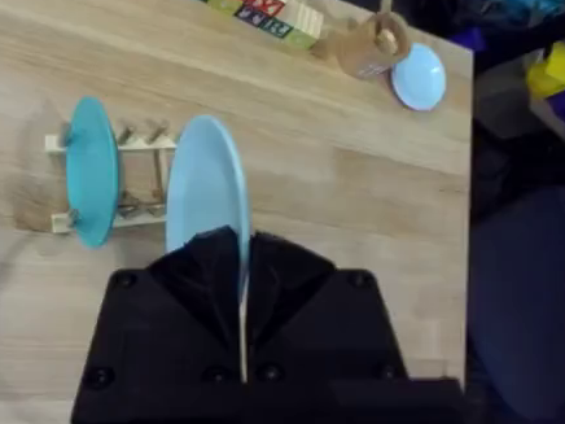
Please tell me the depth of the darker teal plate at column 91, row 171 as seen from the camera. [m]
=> ~0.344 metres
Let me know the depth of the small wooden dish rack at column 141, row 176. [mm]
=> ~429 millimetres
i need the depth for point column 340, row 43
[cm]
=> ~55.0 centimetres
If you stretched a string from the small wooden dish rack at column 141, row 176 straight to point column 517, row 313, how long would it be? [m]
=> ~1.057 metres
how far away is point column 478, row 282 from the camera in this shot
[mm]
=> ~1135 millimetres
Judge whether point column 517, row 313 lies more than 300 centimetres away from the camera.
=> no
